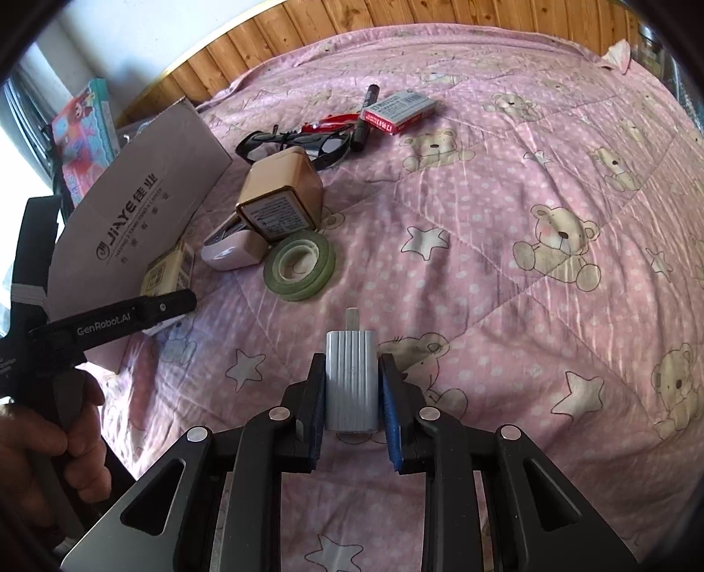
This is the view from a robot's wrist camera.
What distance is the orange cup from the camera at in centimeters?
No orange cup in view.

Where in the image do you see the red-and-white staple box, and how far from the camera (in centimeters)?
[398, 109], 21 cm

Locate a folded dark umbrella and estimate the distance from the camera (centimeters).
No folded dark umbrella in this image.

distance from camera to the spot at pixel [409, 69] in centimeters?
31 cm.

